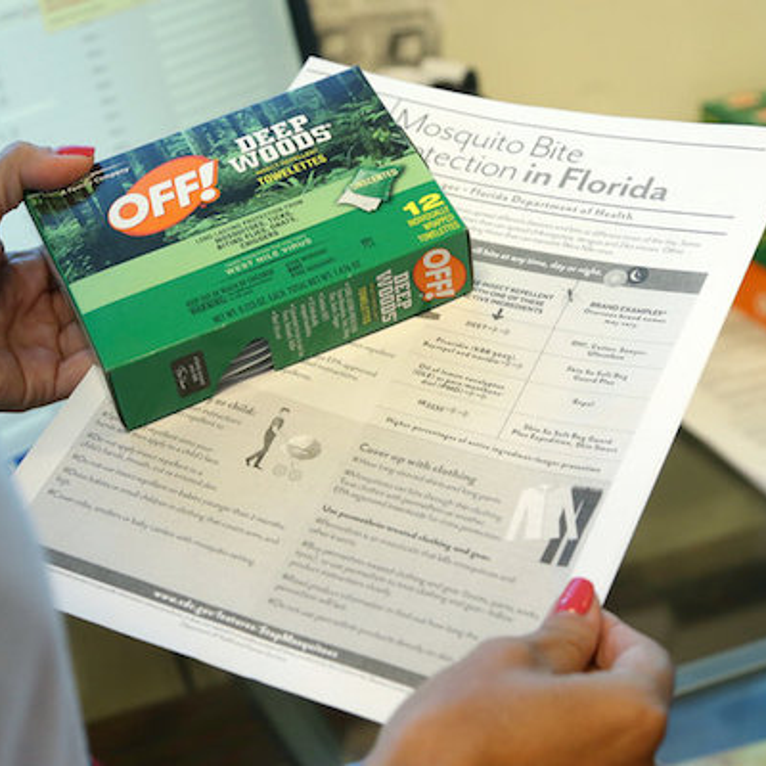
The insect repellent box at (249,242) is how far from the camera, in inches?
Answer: The insect repellent box at (249,242) sits about 20.6 inches away.
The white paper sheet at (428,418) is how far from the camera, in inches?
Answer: The white paper sheet at (428,418) sits about 20.1 inches away.
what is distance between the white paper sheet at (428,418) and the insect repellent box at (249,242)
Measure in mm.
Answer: ~84 millimeters
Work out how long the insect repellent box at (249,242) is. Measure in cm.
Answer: My estimate is 12.8 centimeters.
